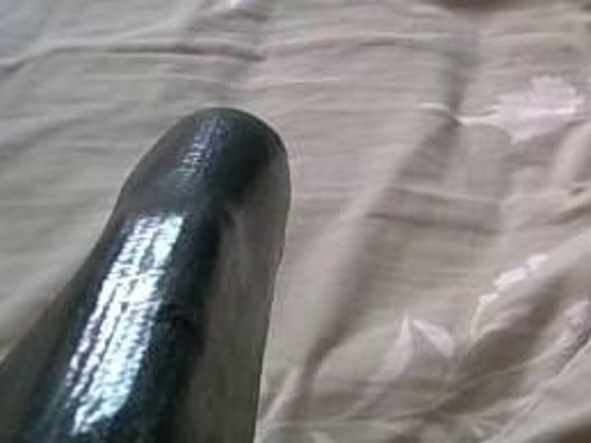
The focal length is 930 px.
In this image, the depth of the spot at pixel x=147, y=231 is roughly 3 in.
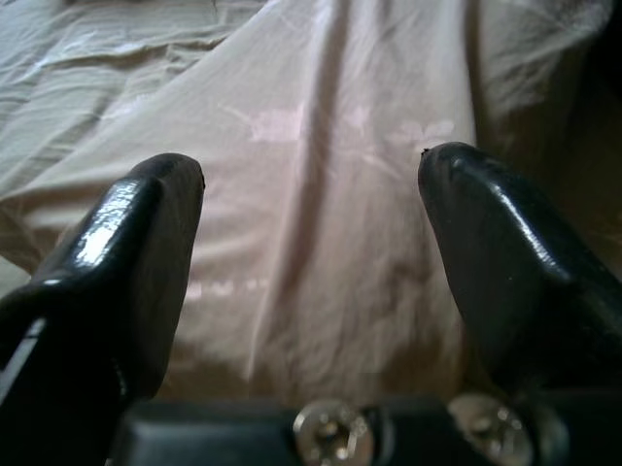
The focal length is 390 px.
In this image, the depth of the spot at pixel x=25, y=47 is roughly 26 in.
